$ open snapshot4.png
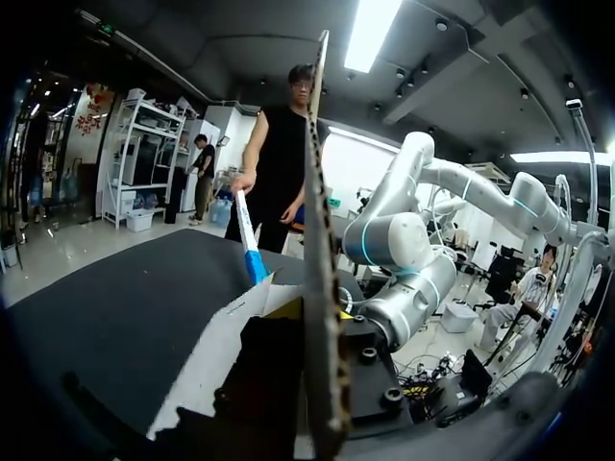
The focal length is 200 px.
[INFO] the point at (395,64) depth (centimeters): 224
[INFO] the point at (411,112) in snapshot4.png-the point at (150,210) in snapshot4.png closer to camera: point at (150,210) in snapshot4.png
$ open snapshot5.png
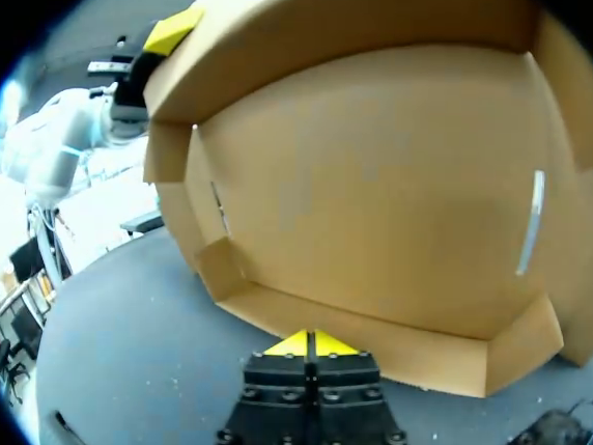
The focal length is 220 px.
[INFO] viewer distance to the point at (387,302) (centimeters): 10
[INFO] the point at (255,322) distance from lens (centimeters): 13
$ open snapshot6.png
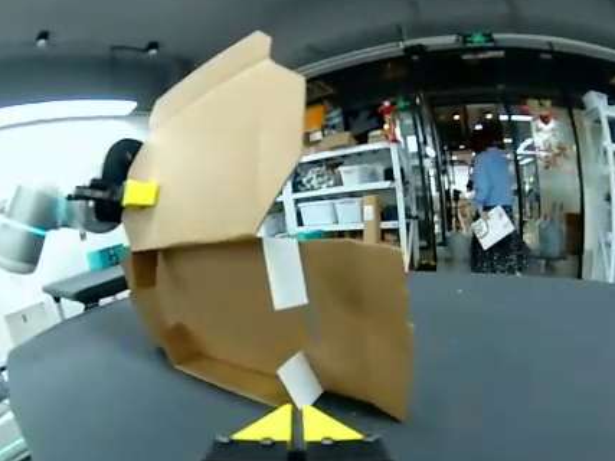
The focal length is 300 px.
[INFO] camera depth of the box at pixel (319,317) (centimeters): 23
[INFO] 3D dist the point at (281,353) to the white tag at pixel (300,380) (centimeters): 4
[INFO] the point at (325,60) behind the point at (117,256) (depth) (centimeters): 111
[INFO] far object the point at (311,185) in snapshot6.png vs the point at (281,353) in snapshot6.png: point at (311,185) in snapshot6.png
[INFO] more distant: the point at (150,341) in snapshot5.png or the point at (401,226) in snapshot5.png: point at (150,341) in snapshot5.png
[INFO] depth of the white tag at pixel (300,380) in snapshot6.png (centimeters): 23
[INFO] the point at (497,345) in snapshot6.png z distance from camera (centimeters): 27
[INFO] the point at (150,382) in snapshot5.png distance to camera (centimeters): 8
